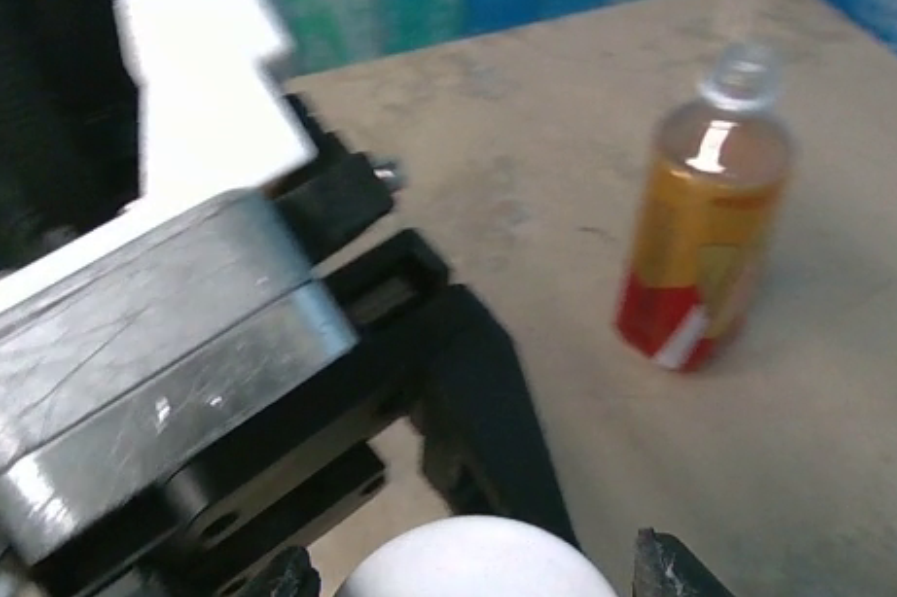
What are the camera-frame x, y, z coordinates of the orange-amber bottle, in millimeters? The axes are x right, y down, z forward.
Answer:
(112, -65, 336)
